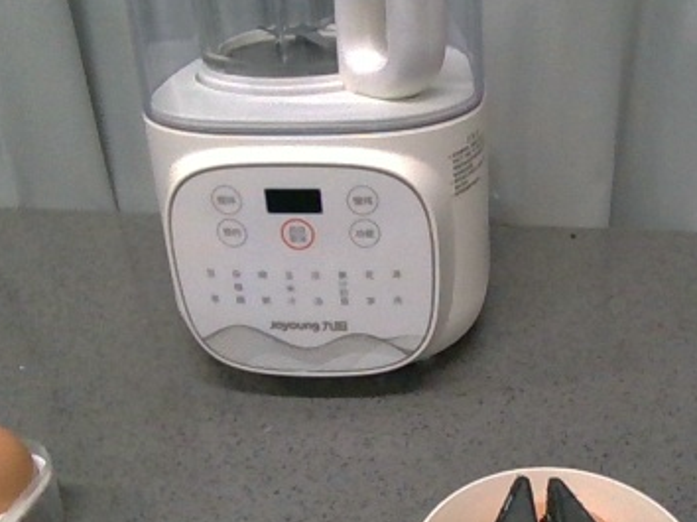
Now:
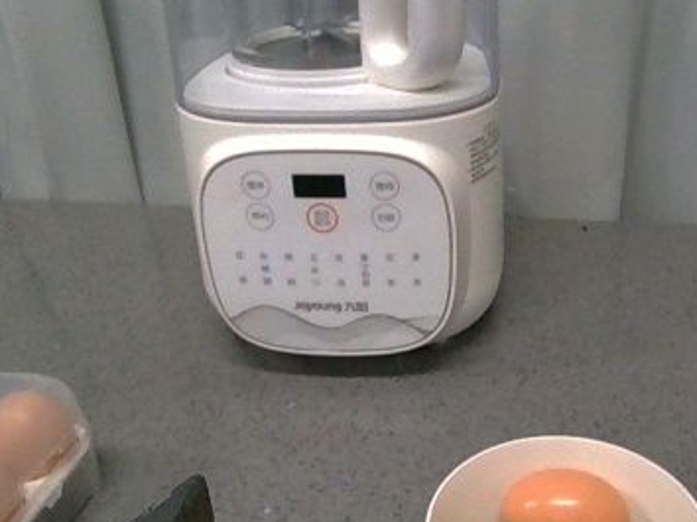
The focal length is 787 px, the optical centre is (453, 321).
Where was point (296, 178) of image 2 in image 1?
[269, 192]
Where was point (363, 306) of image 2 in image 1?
[342, 325]
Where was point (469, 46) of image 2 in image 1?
[452, 50]
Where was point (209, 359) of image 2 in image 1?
[182, 379]
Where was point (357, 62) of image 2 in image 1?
[334, 68]
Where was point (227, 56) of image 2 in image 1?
[197, 62]
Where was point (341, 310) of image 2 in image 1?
[319, 329]
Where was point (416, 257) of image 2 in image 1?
[397, 274]
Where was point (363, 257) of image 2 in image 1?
[341, 274]
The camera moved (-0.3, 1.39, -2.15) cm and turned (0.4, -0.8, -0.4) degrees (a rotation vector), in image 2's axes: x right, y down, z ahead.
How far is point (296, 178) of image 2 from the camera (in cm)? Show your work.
Same point in image 1: (269, 192)
Lens distortion: small
Corrected for the turn = (269, 192) rotated by (-0.4, 0.8, 0.4) degrees = (282, 197)
Shift in y = 197 - 178 = 19 px
Pixels from centre = 197 - 321 = -124 px
Depth = (focal length * move down - pixels from centre * move ahead) / shift = (787 * 1.39 - (-124) * (-2.15)) / 19 = (1093.93 - 266.6) / 19 = 827.33 / 19 = 43.5 cm
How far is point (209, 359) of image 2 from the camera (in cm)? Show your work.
Same point in image 1: (182, 379)
Lens distortion: small
Corrected for the turn = (182, 379) rotated by (-0.4, 0.8, 0.4) degrees = (194, 382)
Shift in y = 382 - 359 = 23 px
Pixels from centre = 382 - 321 = 61 px
Depth = (focal length * move down - pixels from centre * move ahead) / shift = (787 * 1.39 - 61 * (-2.15)) / 23 = (1093.93 - (-131.15)) / 23 = 1225.08 / 23 = 53.3 cm
